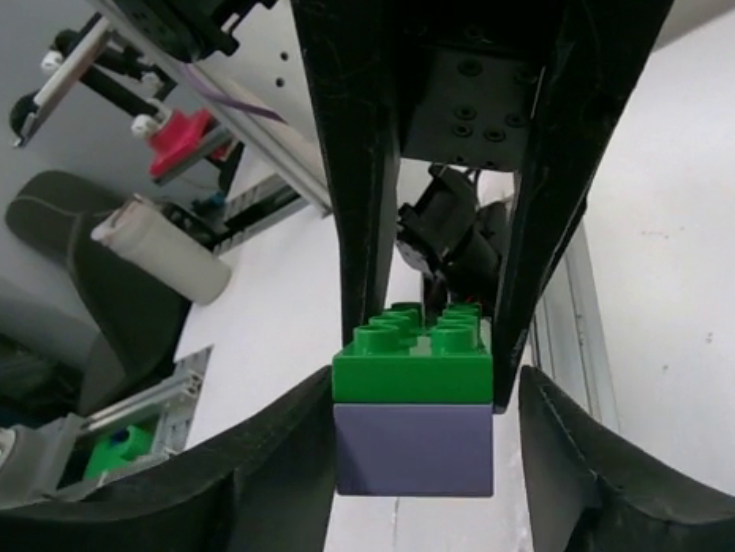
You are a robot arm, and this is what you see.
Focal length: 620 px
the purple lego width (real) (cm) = 1.9
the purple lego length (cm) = 3.1
